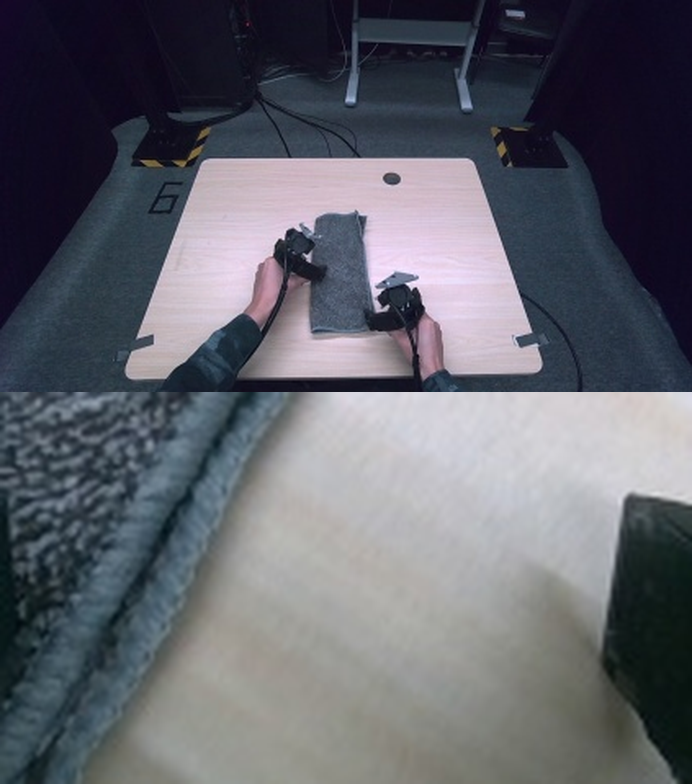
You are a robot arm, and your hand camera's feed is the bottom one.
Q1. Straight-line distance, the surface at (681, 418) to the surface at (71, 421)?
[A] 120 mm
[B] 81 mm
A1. [B]

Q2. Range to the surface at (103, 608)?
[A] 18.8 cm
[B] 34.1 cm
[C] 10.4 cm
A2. [C]

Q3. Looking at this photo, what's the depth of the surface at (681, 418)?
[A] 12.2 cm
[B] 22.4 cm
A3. [A]

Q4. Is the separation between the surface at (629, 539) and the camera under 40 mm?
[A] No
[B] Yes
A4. [A]

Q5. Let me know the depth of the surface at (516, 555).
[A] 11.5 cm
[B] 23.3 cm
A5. [A]

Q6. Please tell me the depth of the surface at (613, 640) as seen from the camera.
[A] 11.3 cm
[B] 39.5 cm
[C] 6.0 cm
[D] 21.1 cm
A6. [A]

